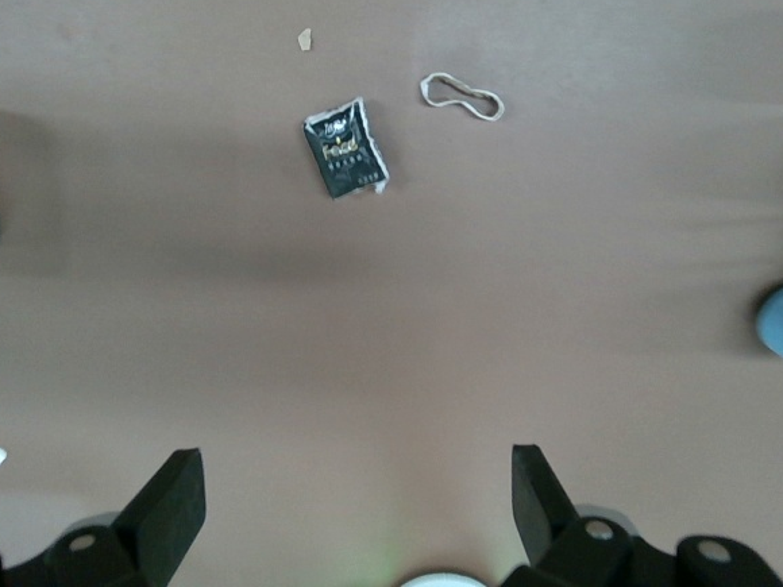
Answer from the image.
Does the dark snack wrapper seen at (x=340, y=141) fit in 0.031 m of space side to side? No
What's the depth of the small paper scrap seen at (x=304, y=39) in this frame? Tell me briefly. Close to 0.440 m.
How far off is the dark snack wrapper seen at (x=340, y=141) from whoever took this picture? Answer in a sentence. I'd estimate 0.434 m.
